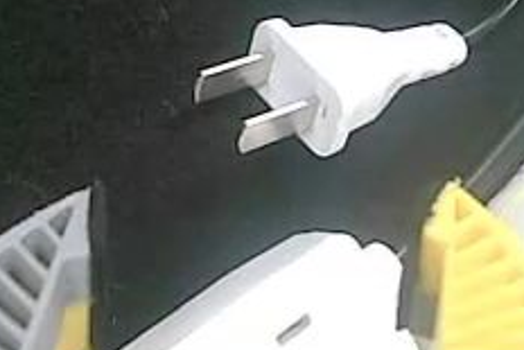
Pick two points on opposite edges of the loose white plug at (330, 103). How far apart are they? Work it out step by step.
Real size ~ 2.1 cm
Edge pixels: (329, 157), (333, 26)
Size in the image = sqrt((333 - 329)**2 + (157 - 26)**2) = 131 px
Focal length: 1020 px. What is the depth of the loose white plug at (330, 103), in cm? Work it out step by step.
Depth = focal length * real size / size in the image = 1020 * 2.1 / 131 = 16.4 cm
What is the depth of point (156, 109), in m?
0.165
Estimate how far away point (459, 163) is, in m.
0.183
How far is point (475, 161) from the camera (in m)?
0.184
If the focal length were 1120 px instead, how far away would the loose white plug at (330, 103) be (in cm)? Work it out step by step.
Depth = focal length * real size / size in the image = 1120 * 2.1 / 131 = 18.0 cm
